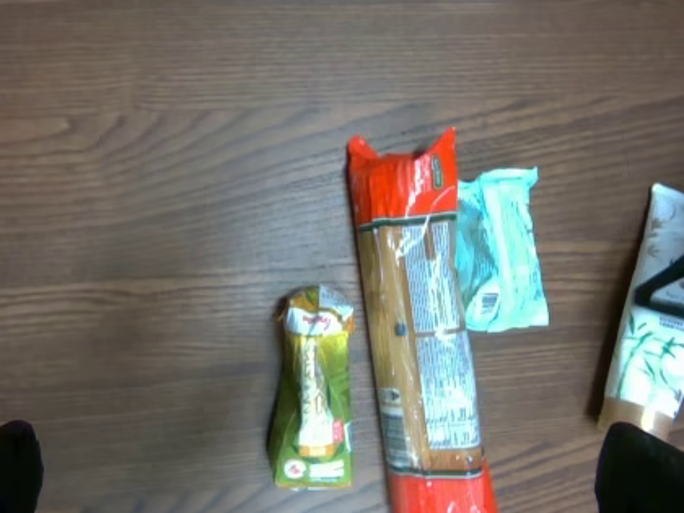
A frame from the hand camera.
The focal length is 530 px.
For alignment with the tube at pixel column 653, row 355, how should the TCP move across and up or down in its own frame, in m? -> Right 0.264 meters, down 0.167 meters.
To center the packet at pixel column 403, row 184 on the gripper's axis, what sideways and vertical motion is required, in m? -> Right 0.065 meters, down 0.041 meters.
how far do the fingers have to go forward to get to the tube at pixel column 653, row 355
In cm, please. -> About 26.1 centimeters.
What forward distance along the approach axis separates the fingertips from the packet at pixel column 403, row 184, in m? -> About 0.289 meters.
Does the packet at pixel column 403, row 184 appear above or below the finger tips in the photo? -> Above.
